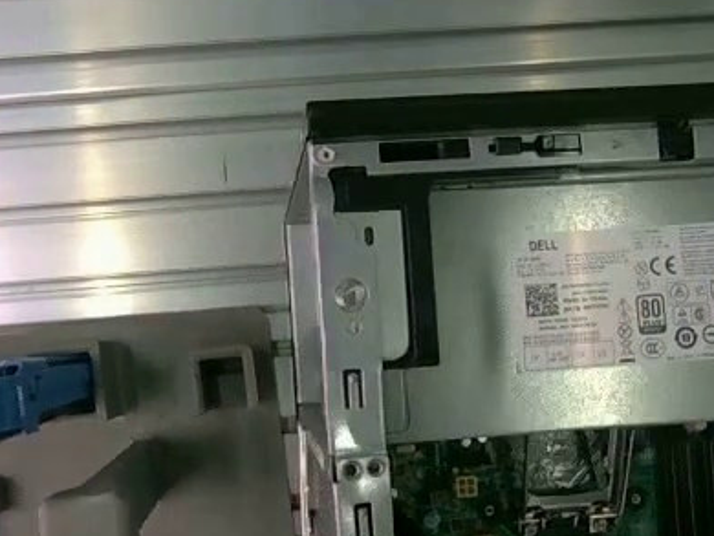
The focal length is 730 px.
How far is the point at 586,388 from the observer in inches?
9.05

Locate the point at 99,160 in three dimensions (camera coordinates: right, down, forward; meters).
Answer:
(-0.135, -0.057, 0.372)

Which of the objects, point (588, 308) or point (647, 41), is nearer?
point (588, 308)

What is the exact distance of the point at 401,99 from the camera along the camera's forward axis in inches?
8.63

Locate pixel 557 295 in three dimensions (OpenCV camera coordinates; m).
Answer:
(0.061, 0.009, 0.231)

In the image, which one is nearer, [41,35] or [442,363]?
[442,363]

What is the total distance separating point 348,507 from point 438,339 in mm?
54

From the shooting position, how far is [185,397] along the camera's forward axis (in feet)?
1.182

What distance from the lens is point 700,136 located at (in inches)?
9.12

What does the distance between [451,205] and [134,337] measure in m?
0.202

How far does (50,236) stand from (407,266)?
231mm

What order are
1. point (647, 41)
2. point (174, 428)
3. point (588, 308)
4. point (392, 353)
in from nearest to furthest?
1. point (392, 353)
2. point (588, 308)
3. point (174, 428)
4. point (647, 41)

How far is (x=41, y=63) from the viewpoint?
0.373 meters

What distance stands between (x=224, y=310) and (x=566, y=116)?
0.205 m

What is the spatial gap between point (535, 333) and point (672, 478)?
196 mm

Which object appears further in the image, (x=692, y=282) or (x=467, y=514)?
(x=467, y=514)

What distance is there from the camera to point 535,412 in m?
0.227

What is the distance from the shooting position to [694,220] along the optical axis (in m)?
0.239

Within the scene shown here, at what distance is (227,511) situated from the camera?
0.358 meters

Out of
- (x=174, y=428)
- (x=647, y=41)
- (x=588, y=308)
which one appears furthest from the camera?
(x=647, y=41)

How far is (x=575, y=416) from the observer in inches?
9.01

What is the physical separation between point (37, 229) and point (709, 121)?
0.302 meters

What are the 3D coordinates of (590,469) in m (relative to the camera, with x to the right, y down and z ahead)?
(0.115, 0.100, 0.369)
